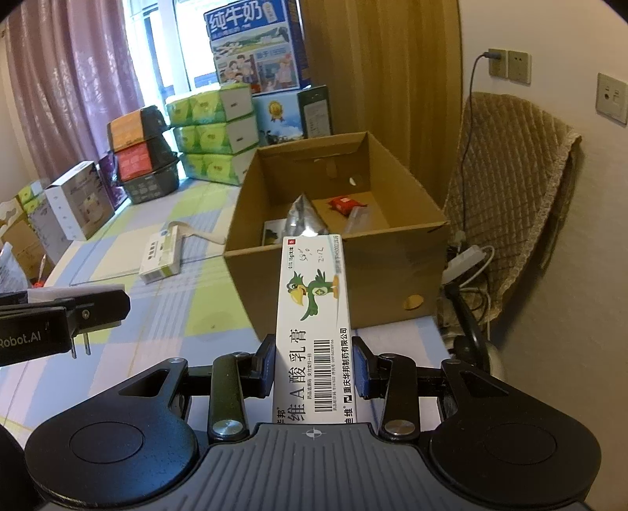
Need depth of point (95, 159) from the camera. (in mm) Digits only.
1334
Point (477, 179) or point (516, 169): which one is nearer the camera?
point (516, 169)
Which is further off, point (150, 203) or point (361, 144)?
point (150, 203)
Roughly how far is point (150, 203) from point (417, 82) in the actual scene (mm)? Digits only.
860
